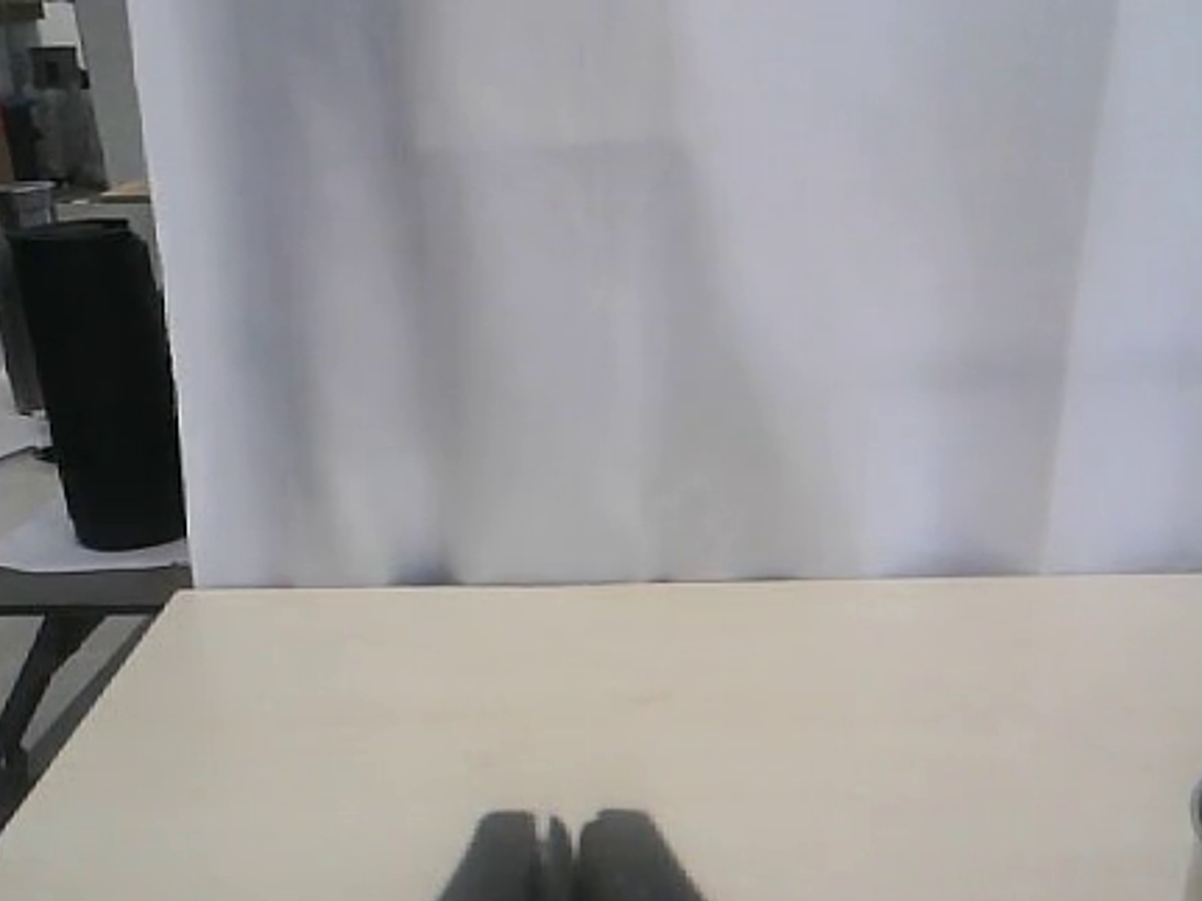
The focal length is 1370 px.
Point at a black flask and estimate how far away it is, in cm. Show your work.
Position in the image: (107, 380)
Edge pixels: (74, 220), (142, 548)
Apparent size = √((142 - 74)² + (548 - 220)²) = 335 px
Real size ≈ 18.5 cm
Distance = focal length · real size / apparent size = 1370 · 18.5 / 335 = 75.7 cm
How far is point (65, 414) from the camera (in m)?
0.779
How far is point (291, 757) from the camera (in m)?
0.566
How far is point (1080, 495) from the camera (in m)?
0.678
